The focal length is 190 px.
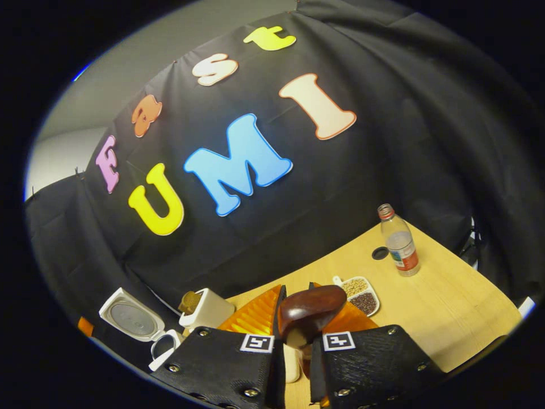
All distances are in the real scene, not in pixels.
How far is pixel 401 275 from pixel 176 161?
872 millimetres

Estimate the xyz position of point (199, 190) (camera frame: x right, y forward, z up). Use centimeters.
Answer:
(-28.6, 67.1, 6.2)

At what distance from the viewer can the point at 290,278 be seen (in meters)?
0.636

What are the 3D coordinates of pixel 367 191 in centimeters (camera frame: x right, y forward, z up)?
(33.2, 58.1, 5.6)

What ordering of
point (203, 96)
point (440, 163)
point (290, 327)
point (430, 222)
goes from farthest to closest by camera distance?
point (203, 96) → point (430, 222) → point (440, 163) → point (290, 327)

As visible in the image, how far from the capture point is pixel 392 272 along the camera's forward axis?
34.6 cm

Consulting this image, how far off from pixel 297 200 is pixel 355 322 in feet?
1.839

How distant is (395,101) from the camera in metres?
0.455

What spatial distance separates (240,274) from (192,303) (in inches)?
10.43

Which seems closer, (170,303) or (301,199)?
(301,199)

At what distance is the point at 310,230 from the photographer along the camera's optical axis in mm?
639

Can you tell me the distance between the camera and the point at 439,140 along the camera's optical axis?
41.5 cm

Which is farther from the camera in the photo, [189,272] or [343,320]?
[189,272]

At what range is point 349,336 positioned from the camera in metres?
0.057

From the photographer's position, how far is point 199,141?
0.637m

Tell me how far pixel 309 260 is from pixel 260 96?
0.736m

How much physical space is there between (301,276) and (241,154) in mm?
539

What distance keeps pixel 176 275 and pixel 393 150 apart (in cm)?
113.7

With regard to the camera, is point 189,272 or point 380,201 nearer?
point 380,201

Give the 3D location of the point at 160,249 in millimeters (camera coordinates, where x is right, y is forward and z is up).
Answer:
(-548, 741, -238)

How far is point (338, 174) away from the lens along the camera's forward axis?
0.586 meters

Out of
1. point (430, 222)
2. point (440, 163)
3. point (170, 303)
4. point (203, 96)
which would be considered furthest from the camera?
point (170, 303)

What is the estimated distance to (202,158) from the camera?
2.116 ft
